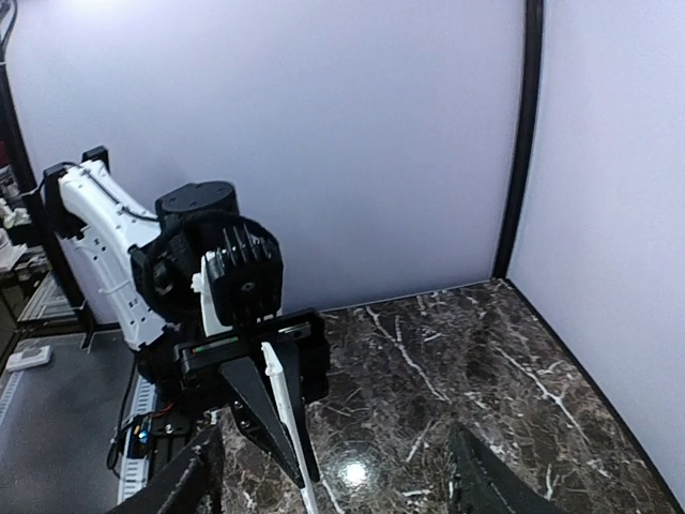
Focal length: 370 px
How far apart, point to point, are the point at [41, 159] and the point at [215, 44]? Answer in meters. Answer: 0.388 meters
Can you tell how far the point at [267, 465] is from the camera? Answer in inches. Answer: 19.1 inches
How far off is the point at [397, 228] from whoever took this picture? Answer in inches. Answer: 30.1 inches
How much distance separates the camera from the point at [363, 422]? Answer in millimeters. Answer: 544 millimeters
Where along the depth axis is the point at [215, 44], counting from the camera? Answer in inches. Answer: 19.8 inches
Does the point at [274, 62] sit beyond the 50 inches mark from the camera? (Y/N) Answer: N
